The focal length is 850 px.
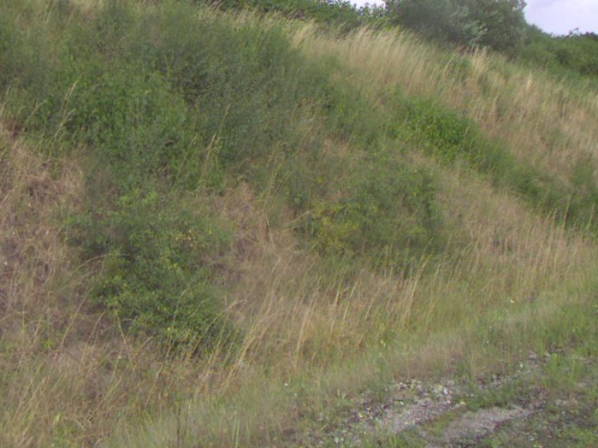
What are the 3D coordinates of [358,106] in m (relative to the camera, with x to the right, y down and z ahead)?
(1.04, -2.05, 15.85)

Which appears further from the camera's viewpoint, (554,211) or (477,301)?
(554,211)

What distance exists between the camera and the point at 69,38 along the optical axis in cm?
1114

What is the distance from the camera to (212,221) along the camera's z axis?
31.2 ft

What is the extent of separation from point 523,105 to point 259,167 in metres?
15.9

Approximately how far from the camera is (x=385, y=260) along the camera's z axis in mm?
10967

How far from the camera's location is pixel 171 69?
40.0 ft

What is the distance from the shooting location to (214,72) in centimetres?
1202

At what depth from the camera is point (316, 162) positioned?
12051mm

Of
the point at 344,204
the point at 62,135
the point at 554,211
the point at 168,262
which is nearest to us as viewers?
the point at 168,262

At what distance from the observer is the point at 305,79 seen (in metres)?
15.7

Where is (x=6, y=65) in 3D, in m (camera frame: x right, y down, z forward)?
(-3.48, -1.82, 9.69)

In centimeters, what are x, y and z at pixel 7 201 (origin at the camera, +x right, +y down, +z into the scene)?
(-277, -19, 783)

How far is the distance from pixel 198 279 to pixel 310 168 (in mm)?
3918

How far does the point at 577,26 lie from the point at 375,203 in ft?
200

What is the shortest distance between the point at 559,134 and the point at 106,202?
1778 centimetres

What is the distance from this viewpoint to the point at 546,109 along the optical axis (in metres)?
25.4

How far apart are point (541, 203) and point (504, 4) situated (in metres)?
38.4

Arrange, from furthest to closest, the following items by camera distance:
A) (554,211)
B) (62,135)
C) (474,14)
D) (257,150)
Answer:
(474,14) → (554,211) → (257,150) → (62,135)

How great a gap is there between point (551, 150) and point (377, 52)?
455 cm

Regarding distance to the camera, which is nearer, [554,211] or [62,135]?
[62,135]

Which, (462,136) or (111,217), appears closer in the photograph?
(111,217)

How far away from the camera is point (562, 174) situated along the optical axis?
20845 millimetres
